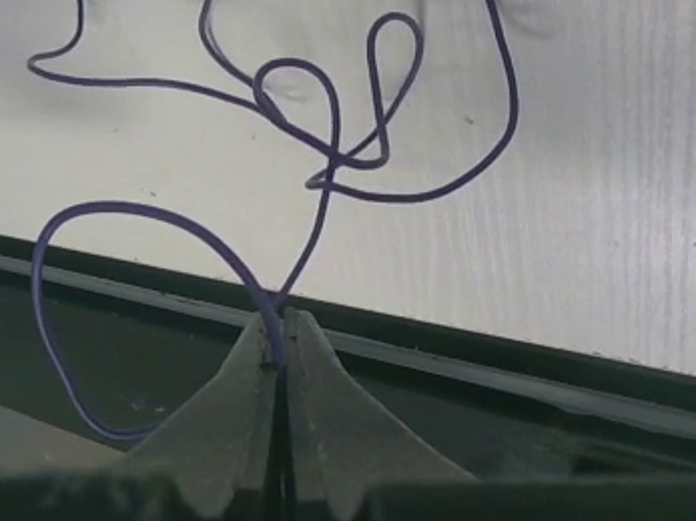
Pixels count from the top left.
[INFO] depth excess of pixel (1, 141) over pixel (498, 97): 0.114 metres
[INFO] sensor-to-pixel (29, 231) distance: 0.356 metres
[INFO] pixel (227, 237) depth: 0.291 metres
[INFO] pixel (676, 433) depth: 0.261 metres
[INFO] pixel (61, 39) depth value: 0.258 metres
